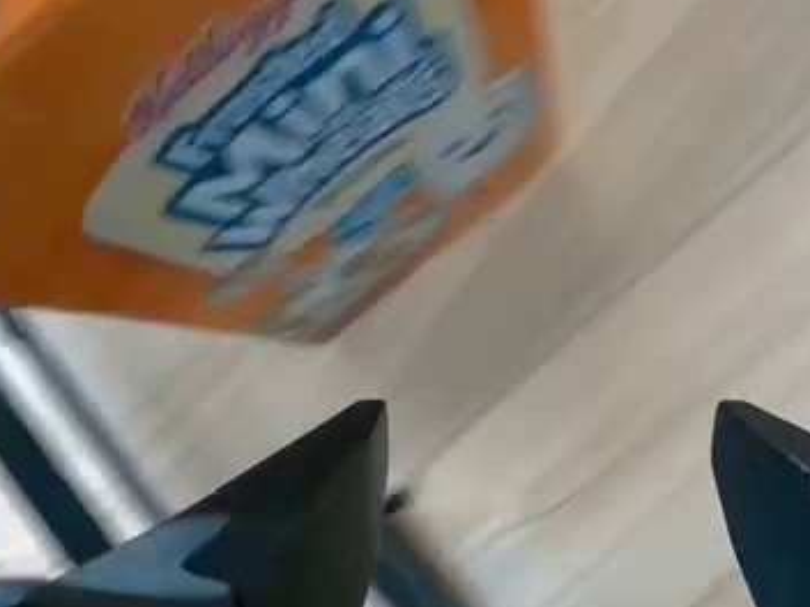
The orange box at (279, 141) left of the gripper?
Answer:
Yep
